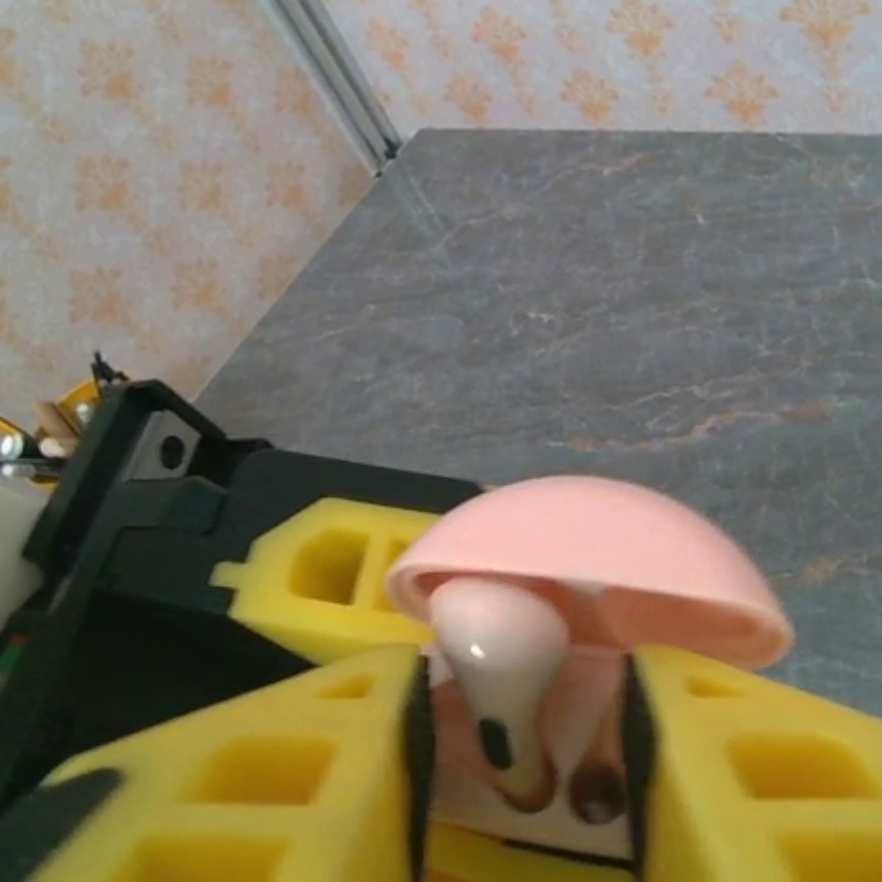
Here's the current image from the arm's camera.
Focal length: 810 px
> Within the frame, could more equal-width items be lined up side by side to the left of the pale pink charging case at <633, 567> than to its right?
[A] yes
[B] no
[A]
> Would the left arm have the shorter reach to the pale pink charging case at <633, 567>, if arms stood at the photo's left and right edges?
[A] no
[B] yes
[A]
